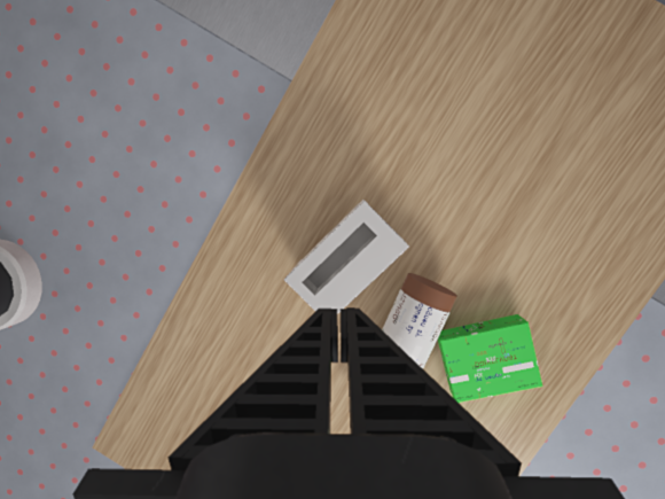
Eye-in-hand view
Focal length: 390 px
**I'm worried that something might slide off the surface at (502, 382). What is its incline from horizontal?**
0 degrees

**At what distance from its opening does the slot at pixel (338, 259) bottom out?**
2.4 cm

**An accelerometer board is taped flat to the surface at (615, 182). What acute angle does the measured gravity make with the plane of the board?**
90 degrees

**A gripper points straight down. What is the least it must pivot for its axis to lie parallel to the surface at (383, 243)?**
90 degrees

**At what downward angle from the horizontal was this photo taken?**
81 degrees

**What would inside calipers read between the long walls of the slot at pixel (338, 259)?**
1.5 cm

